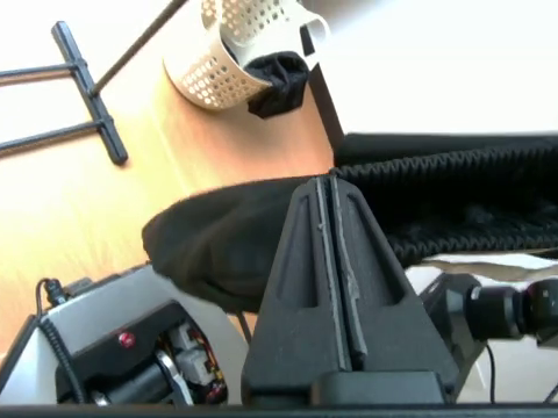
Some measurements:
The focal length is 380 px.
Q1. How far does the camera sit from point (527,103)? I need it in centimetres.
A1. 126.9 centimetres.

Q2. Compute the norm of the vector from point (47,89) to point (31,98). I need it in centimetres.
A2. 4.6 centimetres.

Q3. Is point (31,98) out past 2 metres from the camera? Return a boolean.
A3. False

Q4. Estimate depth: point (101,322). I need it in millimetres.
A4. 780 millimetres.

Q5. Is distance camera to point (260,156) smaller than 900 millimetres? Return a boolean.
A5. False

